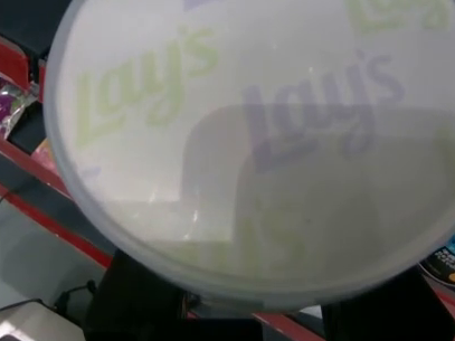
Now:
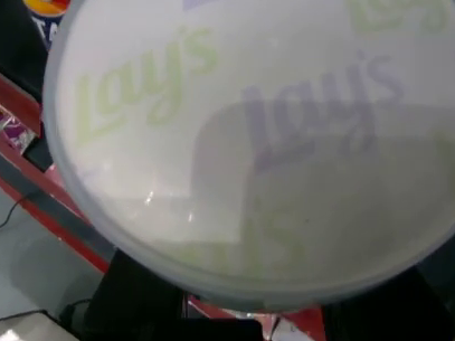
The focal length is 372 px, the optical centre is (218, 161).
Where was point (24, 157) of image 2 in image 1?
[8, 141]
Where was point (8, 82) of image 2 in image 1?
out of view
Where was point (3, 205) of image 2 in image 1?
out of view
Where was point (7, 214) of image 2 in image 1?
out of view
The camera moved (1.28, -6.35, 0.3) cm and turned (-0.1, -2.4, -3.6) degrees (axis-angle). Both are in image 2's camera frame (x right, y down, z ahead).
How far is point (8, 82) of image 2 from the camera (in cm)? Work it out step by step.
In image 1: out of view, so can't triangulate
Estimated depth ≈ 40.8 cm
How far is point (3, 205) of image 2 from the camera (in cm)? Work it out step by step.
In image 1: out of view, so can't triangulate
Estimated depth ≈ 127.2 cm
